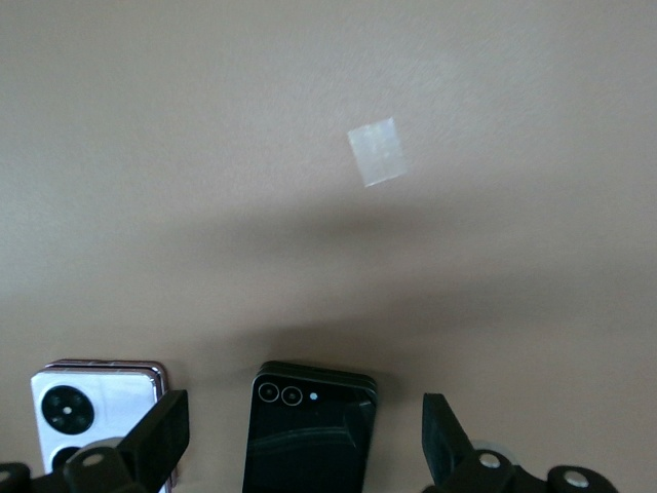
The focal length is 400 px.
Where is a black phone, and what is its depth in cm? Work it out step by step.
Location: (311, 425)
Endpoints: (249, 426), (371, 437)
Size in the image = √((371 − 249)² + (437 − 426)²) = 122 px
Physical size ≈ 7.0 cm
Distance = focal length × physical size / size in the image = 400 × 7.0 / 122 = 23.0 cm
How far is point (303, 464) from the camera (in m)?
0.23
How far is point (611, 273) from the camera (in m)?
0.21
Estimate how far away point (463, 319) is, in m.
0.22
